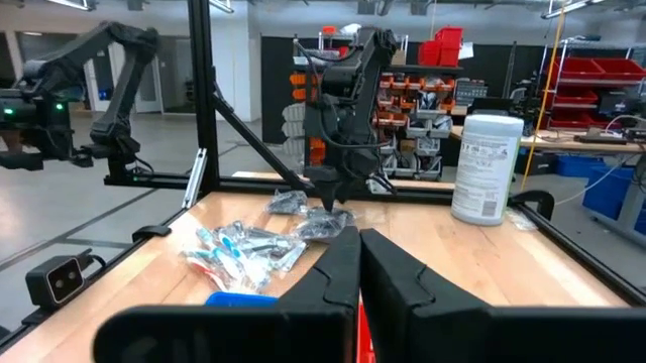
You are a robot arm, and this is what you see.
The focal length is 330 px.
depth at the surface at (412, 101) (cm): 222
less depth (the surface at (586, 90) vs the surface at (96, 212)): surface at (96, 212)
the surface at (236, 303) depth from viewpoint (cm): 33
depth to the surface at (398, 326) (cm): 6
